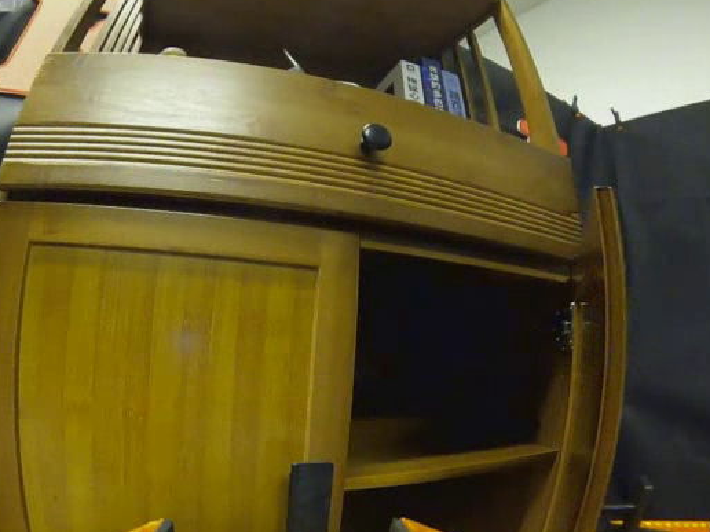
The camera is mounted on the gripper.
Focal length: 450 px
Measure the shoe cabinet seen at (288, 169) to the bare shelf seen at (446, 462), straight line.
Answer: 314 millimeters
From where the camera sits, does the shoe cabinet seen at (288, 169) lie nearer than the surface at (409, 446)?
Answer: yep
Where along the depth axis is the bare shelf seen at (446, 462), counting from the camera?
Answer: 358 millimeters
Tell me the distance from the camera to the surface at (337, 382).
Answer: 300 millimeters
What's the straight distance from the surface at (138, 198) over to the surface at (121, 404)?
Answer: 157 millimeters
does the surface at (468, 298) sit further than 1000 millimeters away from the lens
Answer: nope
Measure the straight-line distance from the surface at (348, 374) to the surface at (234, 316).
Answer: 95 millimeters
